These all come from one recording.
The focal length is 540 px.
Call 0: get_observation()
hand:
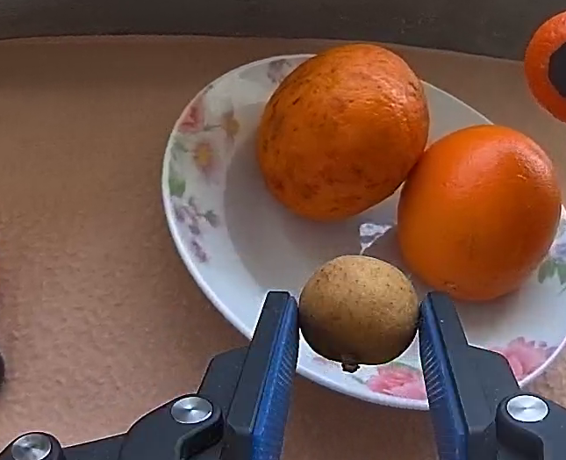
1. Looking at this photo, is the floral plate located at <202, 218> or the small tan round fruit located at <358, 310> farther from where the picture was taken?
floral plate
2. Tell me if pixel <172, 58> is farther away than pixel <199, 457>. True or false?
True.
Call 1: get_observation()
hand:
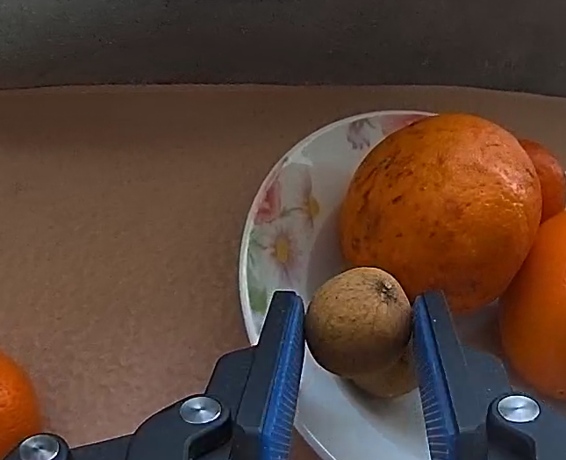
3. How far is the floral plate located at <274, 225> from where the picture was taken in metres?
0.176
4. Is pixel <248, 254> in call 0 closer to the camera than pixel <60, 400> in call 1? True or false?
False.
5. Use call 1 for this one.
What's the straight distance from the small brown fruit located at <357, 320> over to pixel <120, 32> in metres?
0.133
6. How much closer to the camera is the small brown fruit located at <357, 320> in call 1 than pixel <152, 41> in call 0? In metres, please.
0.148
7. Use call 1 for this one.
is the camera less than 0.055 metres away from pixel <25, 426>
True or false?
False.
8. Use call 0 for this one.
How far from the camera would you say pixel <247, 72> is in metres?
0.233
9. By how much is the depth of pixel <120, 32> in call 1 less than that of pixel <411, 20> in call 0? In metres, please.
0.113
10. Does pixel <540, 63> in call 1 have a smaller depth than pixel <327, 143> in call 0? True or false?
False.
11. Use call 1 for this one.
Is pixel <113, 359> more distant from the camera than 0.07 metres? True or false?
True.
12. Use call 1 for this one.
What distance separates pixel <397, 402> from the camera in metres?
0.167
